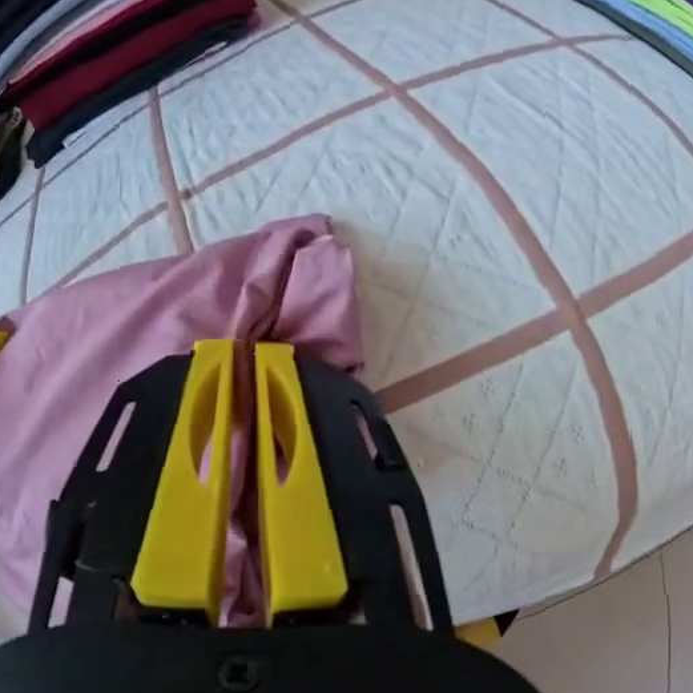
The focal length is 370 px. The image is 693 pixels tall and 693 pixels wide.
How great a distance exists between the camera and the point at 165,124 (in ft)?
1.007

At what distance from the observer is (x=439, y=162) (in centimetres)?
22.3

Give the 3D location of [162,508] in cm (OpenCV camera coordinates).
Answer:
(-3.5, 3.2, 6.2)

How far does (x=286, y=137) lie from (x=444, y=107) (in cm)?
11.6

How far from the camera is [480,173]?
215 millimetres

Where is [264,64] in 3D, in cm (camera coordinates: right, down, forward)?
(-6.1, -27.8, 30.8)

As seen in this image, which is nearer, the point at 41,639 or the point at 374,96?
the point at 41,639

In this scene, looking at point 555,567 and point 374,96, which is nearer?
point 555,567

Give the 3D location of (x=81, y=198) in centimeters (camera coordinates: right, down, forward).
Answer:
(-25.3, -16.1, 29.9)

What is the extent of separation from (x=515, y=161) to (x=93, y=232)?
0.328 m

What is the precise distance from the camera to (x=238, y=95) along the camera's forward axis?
296 mm

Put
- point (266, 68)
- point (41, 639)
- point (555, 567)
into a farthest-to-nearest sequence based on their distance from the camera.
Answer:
point (266, 68), point (555, 567), point (41, 639)

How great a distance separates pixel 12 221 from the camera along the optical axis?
13.15 inches

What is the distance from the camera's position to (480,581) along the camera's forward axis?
163 mm

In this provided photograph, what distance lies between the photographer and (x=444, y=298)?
19.4 centimetres

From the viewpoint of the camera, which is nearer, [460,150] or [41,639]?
[41,639]

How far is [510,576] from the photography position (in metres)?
0.164

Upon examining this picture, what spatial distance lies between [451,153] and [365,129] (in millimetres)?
63

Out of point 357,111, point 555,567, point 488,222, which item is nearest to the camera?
point 555,567

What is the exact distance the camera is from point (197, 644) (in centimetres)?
3.9

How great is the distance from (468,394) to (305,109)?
0.239m

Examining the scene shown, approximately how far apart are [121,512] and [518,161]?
10.37 inches

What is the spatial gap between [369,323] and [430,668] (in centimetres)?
16.4
